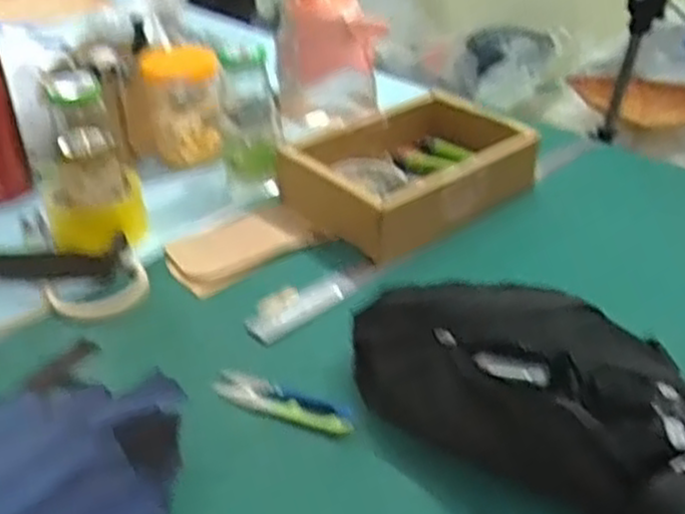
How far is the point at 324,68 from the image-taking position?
89.1 cm

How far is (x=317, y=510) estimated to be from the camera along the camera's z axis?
0.537m

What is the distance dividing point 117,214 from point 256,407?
29.1 centimetres

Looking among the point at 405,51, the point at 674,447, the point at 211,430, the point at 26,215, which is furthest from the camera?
the point at 405,51

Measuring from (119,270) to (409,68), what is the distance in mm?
1654

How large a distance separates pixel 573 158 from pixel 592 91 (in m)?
0.627

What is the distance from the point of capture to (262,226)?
821 millimetres

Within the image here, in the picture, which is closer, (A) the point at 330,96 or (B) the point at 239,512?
(B) the point at 239,512

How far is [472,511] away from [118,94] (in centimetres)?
61.4

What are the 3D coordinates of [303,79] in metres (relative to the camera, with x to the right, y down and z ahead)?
(-0.044, -0.199, 0.891)

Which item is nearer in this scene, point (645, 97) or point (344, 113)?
point (344, 113)

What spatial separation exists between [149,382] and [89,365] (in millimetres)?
78

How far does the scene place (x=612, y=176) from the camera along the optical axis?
1041 millimetres

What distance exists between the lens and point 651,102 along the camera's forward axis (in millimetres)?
1640

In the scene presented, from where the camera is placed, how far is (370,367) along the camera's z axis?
23.54 inches

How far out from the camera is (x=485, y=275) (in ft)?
2.986

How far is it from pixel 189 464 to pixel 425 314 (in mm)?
204

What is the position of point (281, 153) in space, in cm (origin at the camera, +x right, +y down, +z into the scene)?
(-6.5, -11.0, 83.7)

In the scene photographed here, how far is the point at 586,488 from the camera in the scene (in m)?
0.506

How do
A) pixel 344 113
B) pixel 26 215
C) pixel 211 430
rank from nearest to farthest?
pixel 211 430 < pixel 26 215 < pixel 344 113

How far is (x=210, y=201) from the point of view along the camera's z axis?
0.878 meters

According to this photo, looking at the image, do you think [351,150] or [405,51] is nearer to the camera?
[351,150]

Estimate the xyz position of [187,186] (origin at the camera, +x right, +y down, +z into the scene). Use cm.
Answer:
(-17.6, -8.0, 89.8)
